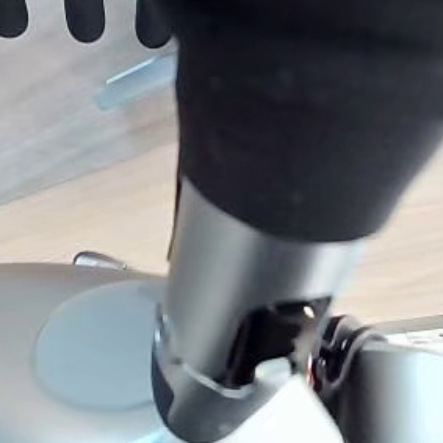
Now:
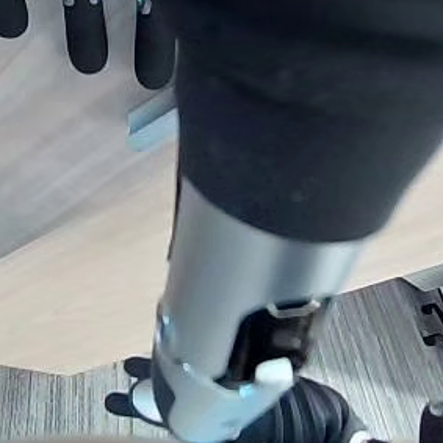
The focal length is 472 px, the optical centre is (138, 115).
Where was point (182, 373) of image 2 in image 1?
on the gripper
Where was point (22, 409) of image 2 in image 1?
out of view
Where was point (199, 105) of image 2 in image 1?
on the gripper
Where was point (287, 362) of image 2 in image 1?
on the gripper
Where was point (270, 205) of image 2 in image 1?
on the gripper
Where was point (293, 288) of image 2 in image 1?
on the gripper
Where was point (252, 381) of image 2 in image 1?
on the gripper
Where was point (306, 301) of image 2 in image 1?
on the gripper
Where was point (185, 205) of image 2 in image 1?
on the gripper
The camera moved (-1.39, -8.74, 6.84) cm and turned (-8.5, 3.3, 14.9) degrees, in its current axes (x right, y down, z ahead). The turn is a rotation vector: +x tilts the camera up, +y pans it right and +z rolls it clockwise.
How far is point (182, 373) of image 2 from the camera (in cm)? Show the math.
Same point in image 1: it moves with the camera, so can't triangulate
Depth ~ 10.1 cm
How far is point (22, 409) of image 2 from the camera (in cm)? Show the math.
Same point in image 1: out of view, so can't triangulate
Depth ~ 74.4 cm
